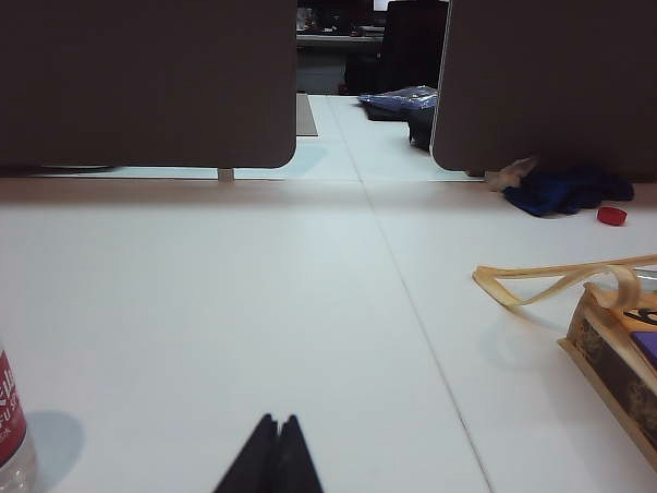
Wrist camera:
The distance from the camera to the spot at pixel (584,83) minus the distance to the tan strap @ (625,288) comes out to 0.332 m.
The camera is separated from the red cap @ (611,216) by 0.635 m.
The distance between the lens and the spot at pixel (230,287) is 0.459 m.
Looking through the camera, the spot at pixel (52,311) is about 0.414 m away.
